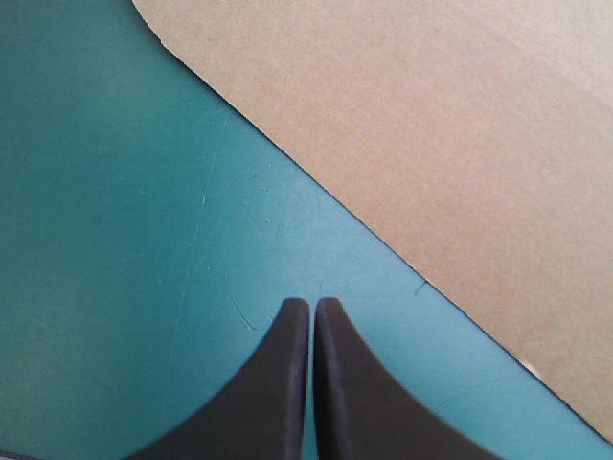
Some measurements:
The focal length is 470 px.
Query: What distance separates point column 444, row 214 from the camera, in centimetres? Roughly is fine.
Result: 20
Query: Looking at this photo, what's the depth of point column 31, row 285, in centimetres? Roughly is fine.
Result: 22
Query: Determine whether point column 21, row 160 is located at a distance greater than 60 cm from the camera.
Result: Nope
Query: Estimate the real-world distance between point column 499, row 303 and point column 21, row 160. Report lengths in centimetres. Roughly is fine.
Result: 24
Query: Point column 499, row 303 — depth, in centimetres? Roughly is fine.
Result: 19
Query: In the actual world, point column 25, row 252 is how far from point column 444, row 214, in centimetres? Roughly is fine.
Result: 20
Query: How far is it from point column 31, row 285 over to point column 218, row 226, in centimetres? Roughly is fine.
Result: 9
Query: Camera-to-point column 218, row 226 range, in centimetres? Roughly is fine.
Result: 22
